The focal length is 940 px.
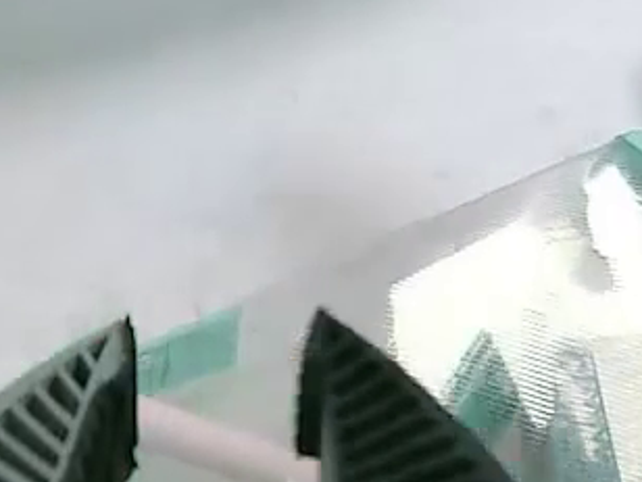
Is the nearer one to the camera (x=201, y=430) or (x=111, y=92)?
(x=201, y=430)

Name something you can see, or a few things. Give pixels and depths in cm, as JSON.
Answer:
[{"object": "pouch", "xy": [584, 349], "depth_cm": 29.1}]

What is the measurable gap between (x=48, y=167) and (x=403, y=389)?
0.840 ft

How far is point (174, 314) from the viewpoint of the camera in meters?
0.30

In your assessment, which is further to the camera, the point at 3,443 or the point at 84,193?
the point at 84,193

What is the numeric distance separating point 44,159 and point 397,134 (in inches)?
5.25

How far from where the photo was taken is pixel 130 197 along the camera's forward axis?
1.096 feet

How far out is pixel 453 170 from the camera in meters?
0.34

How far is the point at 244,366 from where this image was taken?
28.4 centimetres

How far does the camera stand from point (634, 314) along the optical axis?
0.987ft

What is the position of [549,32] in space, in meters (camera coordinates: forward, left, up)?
(0.402, -0.094, 0.087)

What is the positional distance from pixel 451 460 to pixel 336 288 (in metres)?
0.20

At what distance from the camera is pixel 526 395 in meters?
0.28

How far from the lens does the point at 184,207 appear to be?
1.083ft

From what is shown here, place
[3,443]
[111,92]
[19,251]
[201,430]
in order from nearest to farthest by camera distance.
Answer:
[3,443] < [201,430] < [19,251] < [111,92]

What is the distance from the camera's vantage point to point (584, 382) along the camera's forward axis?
28.3 centimetres

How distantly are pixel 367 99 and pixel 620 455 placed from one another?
16.4 centimetres

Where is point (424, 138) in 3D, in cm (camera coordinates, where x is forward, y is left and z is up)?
(35.6, -3.8, 3.8)
